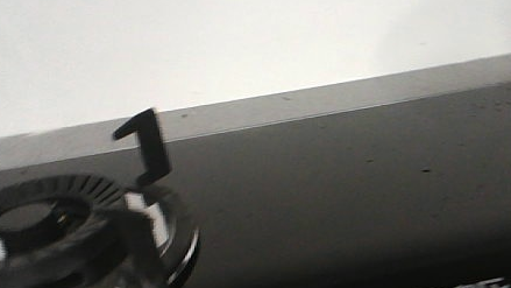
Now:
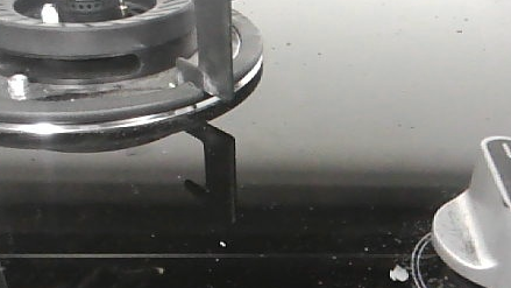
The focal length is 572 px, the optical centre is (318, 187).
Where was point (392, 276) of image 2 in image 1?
out of view
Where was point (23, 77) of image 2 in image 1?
out of view
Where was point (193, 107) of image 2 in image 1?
out of view
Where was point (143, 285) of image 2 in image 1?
out of view
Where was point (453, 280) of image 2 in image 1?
out of view
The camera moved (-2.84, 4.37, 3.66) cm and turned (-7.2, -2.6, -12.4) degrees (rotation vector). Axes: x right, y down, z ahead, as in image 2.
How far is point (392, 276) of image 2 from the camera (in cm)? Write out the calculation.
Match in image 1: out of view, so can't triangulate
Depth ≈ 19.2 cm
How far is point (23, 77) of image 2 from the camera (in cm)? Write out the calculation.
Match in image 1: out of view, so can't triangulate
Depth ≈ 27.4 cm
